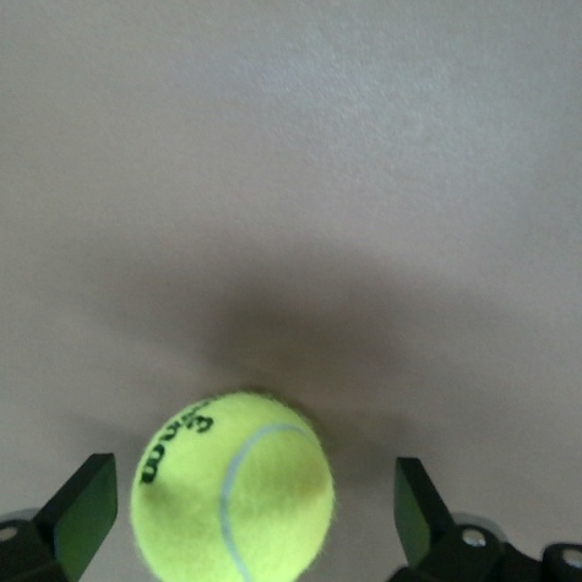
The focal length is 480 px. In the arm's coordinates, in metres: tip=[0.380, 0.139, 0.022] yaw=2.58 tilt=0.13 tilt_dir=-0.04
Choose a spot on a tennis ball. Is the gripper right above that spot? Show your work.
Tennis ball: at (233, 490)
Where the gripper would land: (259, 468)
Gap right in the picture: about -0.002 m
Gap up in the picture: about 0.011 m (as if seen from straight overhead; perspective puts the point's pixel below the landing spot)
Picture right, in the arm's axes = (cos(yaw), sin(yaw)) = (cos(2.58), sin(2.58)) = (-0.846, 0.533)
Picture up, in the arm's axes = (-sin(yaw), cos(yaw)) = (-0.533, -0.846)
Move = gap right * picture right + gap up * picture up = -0.002 * (-0.846, 0.533) + 0.011 * (-0.533, -0.846) = (-0.004, -0.010) m
Goal = tip + move = (0.380, 0.139) + (-0.004, -0.010) = (0.376, 0.129) m
Distance to move = sqrt((-0.004)^2 + (-0.010)^2) = 0.011 m
Lined up (within 0.02 m)? 0.011 < 0.02, so yes
